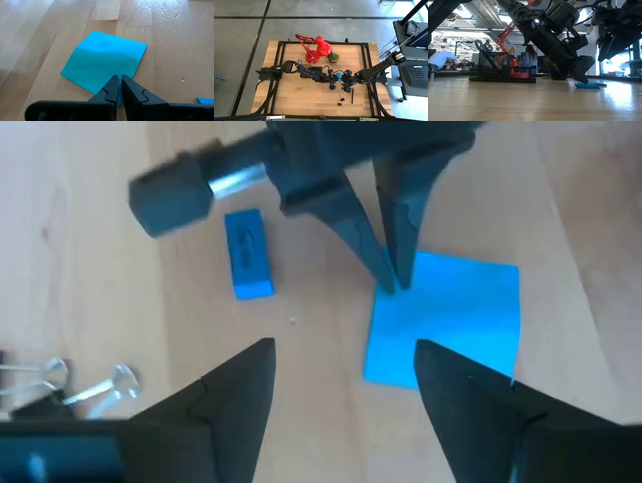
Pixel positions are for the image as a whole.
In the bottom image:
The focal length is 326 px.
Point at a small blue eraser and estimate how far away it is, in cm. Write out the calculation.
Pixel: (247, 252)
Edge pixels: (240, 210), (255, 299)
Size in pixels = sqrt((255 - 240)^2 + (299 - 210)^2) = 90 px
Actual size: about 5.0 cm
Depth = focal length * actual size / size in pixels = 326 * 5.0 / 90 = 18.1 cm
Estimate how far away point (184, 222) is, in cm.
12.5
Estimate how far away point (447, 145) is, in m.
0.118
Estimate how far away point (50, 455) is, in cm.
3.5
